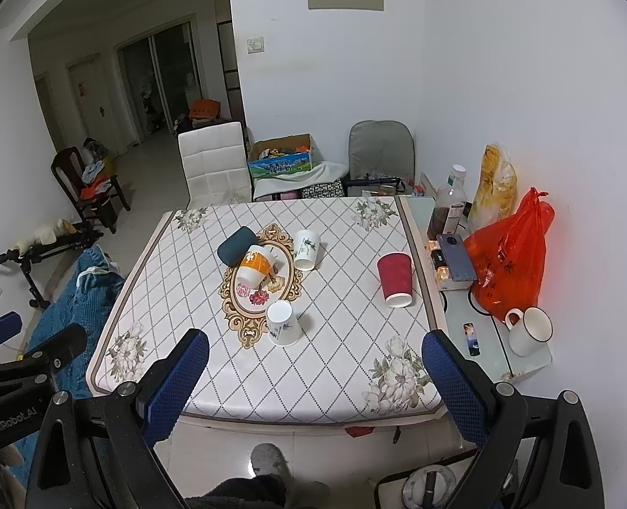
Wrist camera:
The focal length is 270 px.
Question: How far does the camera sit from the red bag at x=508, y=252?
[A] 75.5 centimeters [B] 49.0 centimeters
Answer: [B] 49.0 centimeters

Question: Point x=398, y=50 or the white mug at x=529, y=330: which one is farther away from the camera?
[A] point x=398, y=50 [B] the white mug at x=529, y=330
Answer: [A] point x=398, y=50

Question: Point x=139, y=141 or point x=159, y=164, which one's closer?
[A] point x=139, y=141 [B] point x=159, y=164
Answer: [B] point x=159, y=164

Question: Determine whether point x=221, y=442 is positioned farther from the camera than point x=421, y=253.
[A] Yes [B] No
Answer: [A] Yes

